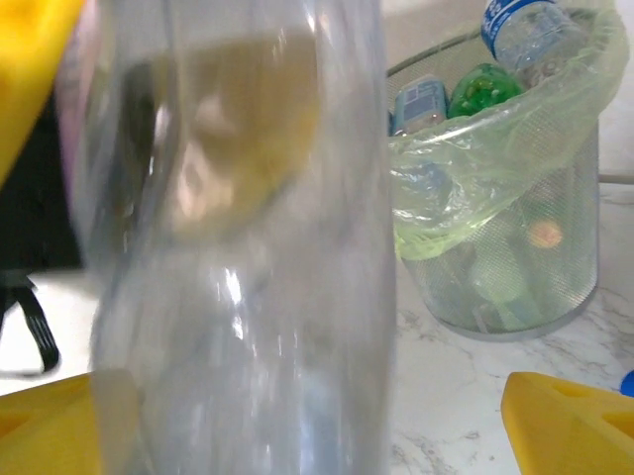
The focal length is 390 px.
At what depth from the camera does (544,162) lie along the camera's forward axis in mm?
304

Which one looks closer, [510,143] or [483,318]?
[510,143]

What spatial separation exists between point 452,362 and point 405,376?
58mm

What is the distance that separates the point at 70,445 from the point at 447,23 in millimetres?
692

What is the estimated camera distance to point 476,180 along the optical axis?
301 millimetres

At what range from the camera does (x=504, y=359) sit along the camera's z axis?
1.414ft

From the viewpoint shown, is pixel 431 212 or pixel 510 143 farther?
pixel 431 212

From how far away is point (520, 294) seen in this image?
1.285 ft

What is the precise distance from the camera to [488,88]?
1.054ft

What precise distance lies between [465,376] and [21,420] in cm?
44.5

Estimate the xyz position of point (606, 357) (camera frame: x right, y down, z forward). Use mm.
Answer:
(289, 117, 384)

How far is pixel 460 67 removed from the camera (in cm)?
46.9

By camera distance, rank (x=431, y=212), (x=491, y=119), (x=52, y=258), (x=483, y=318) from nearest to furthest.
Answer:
(x=52, y=258) → (x=491, y=119) → (x=431, y=212) → (x=483, y=318)

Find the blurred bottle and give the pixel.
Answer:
(249,248)

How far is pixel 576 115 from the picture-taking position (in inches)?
11.23

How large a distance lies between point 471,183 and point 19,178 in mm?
283

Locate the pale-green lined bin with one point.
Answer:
[515, 248]

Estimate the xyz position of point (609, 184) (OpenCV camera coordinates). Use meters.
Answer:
(0.426, -0.082, 0.561)

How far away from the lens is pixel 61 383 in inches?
3.21
